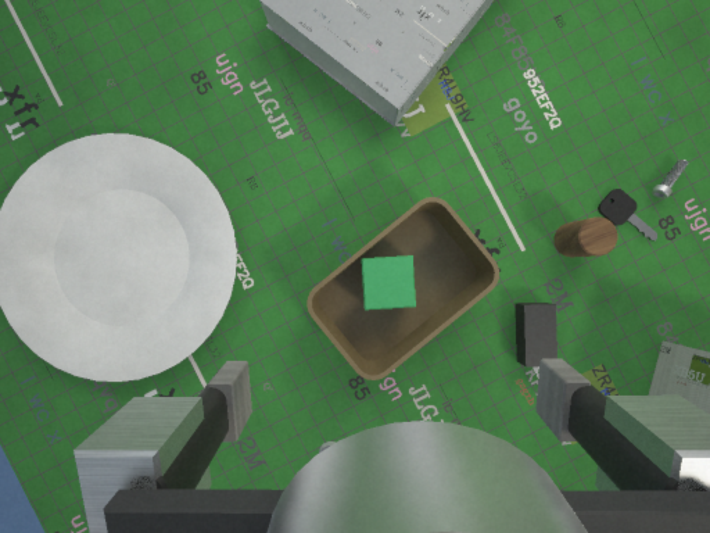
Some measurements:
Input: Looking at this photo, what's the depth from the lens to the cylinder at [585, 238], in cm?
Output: 26.8
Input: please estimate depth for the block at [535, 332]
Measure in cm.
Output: 28.7
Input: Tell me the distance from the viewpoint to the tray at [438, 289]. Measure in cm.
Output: 30.2
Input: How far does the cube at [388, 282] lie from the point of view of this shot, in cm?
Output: 26.4
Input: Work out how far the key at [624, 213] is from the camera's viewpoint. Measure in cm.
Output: 29.9
